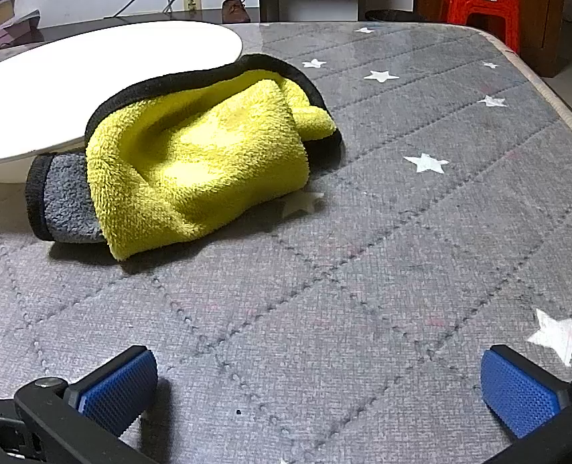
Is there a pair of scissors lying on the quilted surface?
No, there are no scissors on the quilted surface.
Please determine whether pixel (53, 446) is closer to the camera than the table at (454, 220). Return JSON.
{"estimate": true}
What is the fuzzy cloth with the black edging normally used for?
Wiping and drying surfaces
distance from camera to the yellow cloth at (200, 153), in m? Return JSON.
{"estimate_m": 0.210}
I'm wondering how far the table at (454, 220) is from the yellow cloth at (200, 153). (in m) Return JSON.
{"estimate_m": 0.116}
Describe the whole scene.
A folded yellow and grey cloth with black edging lies on a grey quilted surface decorated with white stars. Beside it on the left is a large, smooth white object with a rounded edge. Two gripper fingers with blue pads reach in at the bottom corners, and a red item stands in the background.
